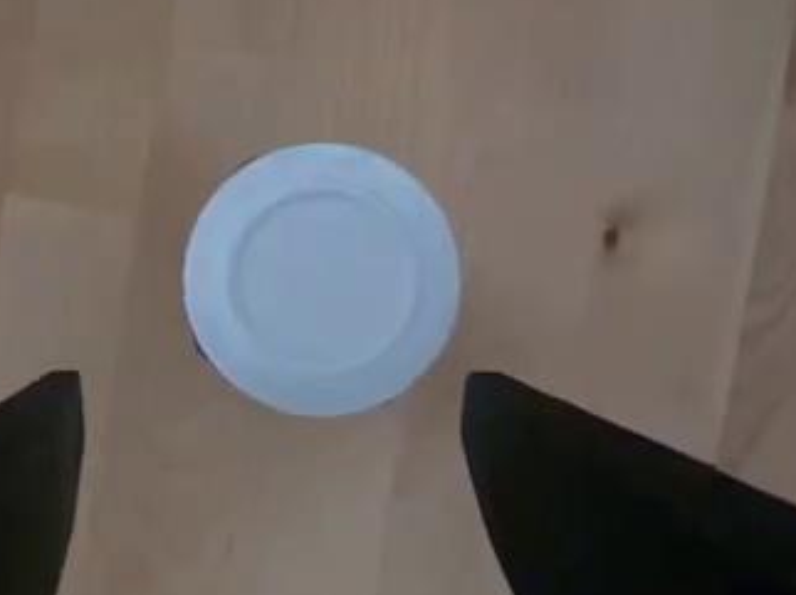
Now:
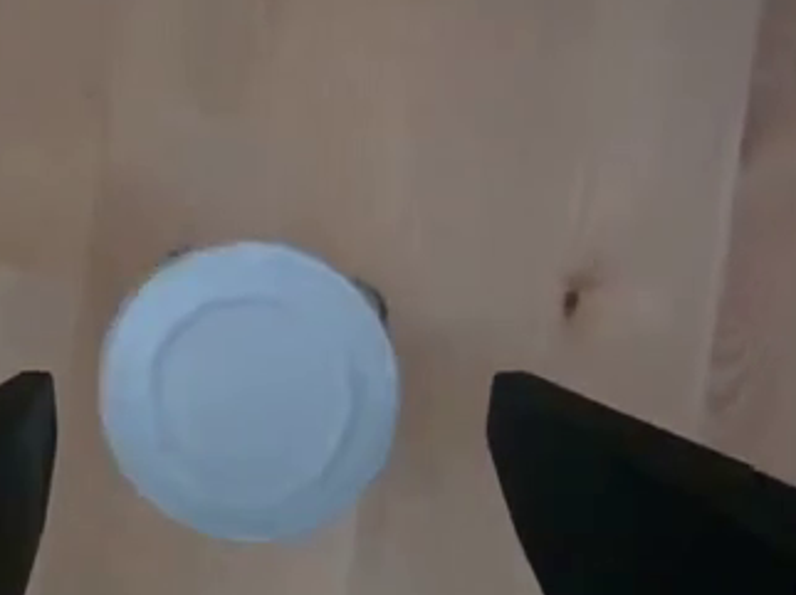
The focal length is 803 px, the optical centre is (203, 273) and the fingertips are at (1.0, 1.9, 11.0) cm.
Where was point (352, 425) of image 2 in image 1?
[418, 311]
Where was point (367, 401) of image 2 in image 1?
[431, 288]
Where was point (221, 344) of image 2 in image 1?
[298, 235]
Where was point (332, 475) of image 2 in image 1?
[393, 355]
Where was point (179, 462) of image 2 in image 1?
[254, 340]
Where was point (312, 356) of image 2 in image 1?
[382, 248]
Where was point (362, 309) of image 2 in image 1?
[431, 208]
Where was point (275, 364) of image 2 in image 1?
[348, 254]
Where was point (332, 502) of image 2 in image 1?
[390, 384]
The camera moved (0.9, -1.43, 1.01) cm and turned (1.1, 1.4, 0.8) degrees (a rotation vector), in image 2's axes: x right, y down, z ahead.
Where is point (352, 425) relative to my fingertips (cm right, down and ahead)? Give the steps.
Same point in image 1: (418, 311)
Lens distortion: small
Corrected for the turn = (418, 311) rotated by (-1.1, -1.4, -0.8) degrees = (398, 323)
Parallax in y = 323 - 425 = -102 px
Pixels from centre = 323 - 273 = 50 px
Depth = (focal length · move down - pixels from centre · move ahead) / parallax = (803 · (-1.43) - 50 · 1.01) / (-102) = (-1148.29 - 50.5) / (-102) = -1198.79 / (-102) = 11.8 cm
Right of the camera = (x - centre x) · depth / focal length = (352 - 203) · 11.8 / 803 = 2.2 cm
Down from the camera = (y - centre y) · depth / focal length = (425 - 273) · 11.8 / 803 = 2.2 cm
From the fingertips = (right, down, depth) - fingertips = (2.2, 2.2, 11.8) - (1.0, 1.9, 11.0) = (1.2, 0.3, 0.8) cm
Between the fingers? maybe
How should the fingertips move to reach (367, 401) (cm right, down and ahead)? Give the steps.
Same point in image 1: (431, 288)
Lens distortion: small
Corrected for the turn = (431, 288) rotated by (-1.1, -1.4, -0.8) degrees = (410, 300)
Parallax in y = 300 - 401 = -101 px
Pixels from centre = 300 - 273 = 27 px
Depth = (focal length · move down - pixels from centre · move ahead) / parallax = (803 · (-1.43) - 27 · 1.01) / (-101) = (-1148.29 - 27.27) / (-101) = -1175.56 / (-101) = 11.6 cm
Right of the camera = (x - centre x) · depth / focal length = (367 - 203) · 11.6 / 803 = 2.4 cm
Down from the camera = (y - centre y) · depth / focal length = (401 - 273) · 11.6 / 803 = 1.8 cm
From the fingertips = (right, down, depth) - fingertips = (2.4, 1.8, 11.6) - (1.0, 1.9, 11.0) = (1.4, -0.1, 0.6) cm
Between the fingers? maybe
